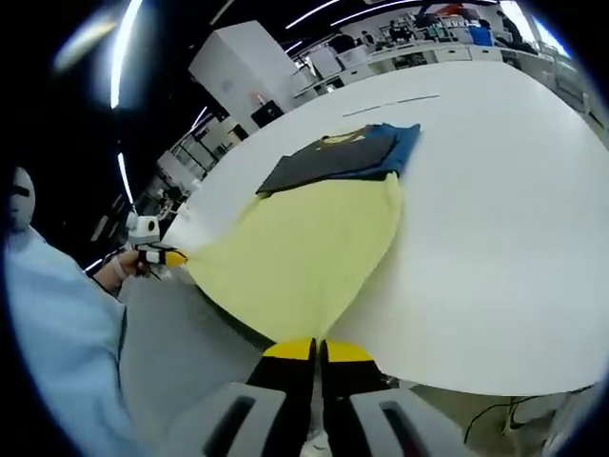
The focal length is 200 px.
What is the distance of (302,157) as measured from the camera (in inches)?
16.56

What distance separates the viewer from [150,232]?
13.68 inches

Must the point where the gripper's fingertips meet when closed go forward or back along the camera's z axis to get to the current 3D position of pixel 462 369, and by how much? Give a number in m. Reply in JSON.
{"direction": "back", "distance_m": 0.034}

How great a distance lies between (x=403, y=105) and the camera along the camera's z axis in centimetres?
37.6

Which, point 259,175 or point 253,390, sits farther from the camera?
point 259,175

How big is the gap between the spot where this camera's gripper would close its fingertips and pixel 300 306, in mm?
55

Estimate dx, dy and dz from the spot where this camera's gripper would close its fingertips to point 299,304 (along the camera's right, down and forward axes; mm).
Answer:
(-26, 0, 50)

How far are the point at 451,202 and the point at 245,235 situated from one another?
31.1cm

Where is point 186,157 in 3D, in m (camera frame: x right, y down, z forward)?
(-3.983, -2.659, 4.843)

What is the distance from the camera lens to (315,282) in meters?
0.187

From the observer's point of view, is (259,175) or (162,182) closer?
(259,175)

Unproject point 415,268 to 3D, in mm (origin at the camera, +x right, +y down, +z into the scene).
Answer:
(90, 22, 165)

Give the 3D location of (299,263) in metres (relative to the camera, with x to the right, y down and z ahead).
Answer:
(-0.017, 0.021, 0.213)

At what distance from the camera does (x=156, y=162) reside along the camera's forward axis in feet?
14.060

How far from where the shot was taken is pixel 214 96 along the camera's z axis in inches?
90.73

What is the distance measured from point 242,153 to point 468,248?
4.014 ft

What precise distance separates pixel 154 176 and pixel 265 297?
6673mm

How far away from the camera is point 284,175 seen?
0.404 meters

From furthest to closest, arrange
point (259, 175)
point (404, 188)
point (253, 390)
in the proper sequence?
point (259, 175) > point (404, 188) > point (253, 390)

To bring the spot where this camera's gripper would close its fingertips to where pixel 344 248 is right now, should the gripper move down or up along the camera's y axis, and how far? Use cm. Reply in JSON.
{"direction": "up", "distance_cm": 5.1}

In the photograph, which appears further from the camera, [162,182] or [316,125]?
[162,182]

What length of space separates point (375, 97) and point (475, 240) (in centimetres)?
59.9

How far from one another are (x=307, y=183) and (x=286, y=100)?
2.763 m

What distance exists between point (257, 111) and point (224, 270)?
277.8 centimetres

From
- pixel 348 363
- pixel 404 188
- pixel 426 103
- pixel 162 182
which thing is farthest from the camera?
pixel 162 182

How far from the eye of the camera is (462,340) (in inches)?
4.20

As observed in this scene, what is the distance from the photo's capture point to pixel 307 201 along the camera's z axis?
293 mm
